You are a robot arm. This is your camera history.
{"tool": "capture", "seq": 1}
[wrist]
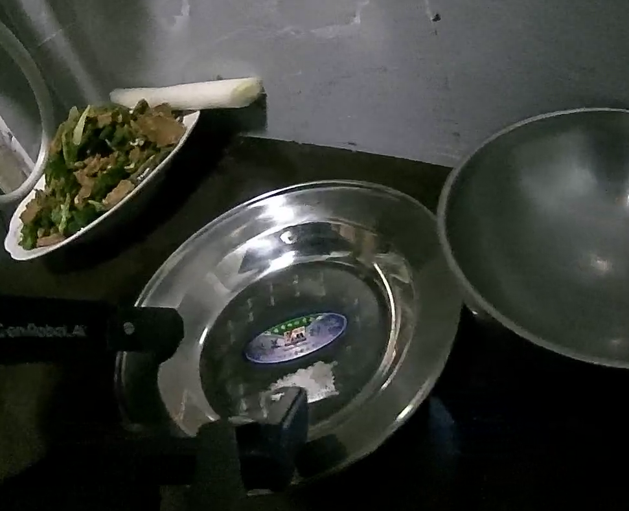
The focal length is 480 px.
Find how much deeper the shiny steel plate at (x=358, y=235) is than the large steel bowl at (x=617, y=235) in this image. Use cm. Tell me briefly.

4.9 cm more distance.

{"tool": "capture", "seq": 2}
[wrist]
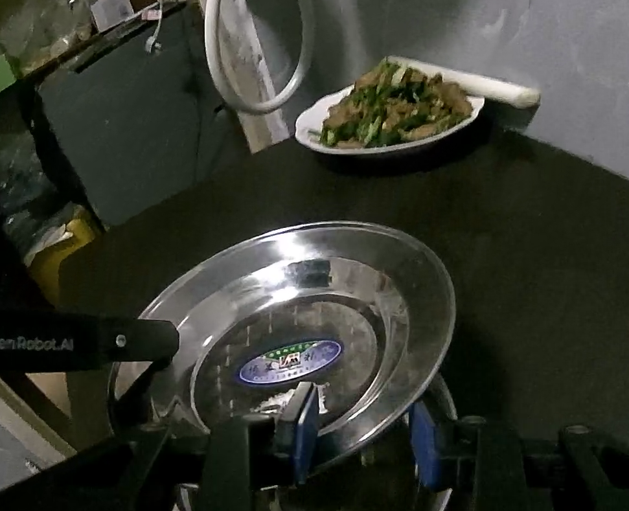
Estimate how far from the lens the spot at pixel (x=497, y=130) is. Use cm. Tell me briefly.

46.9 cm or so.

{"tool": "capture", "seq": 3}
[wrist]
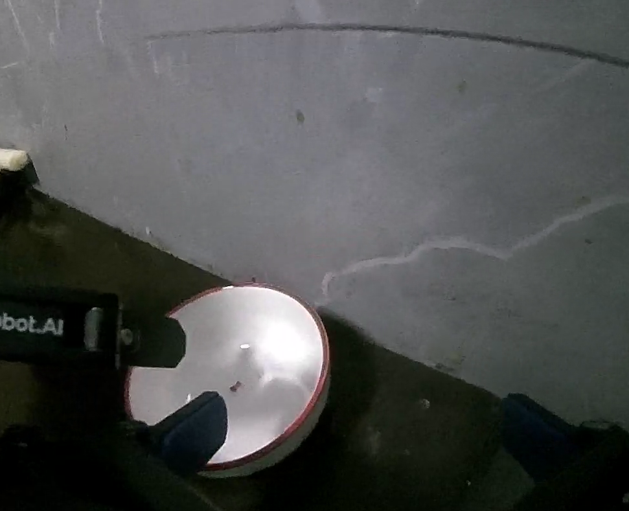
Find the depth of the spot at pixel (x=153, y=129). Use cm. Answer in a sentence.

That's 22.5 cm.

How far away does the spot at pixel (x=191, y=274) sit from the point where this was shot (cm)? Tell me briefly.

About 28.8 cm from the camera.

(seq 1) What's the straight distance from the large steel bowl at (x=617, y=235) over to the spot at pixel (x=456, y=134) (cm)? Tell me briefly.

approx 10.8 cm

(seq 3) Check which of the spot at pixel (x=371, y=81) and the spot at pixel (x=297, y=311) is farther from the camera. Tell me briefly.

The spot at pixel (x=297, y=311).

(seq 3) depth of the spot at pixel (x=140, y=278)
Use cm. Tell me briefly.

Somewhere near 29.8 cm.

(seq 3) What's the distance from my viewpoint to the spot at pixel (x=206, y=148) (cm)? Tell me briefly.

20.8 cm or so.

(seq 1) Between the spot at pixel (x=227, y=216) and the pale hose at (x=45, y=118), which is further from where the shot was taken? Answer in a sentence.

The pale hose at (x=45, y=118) is further away.

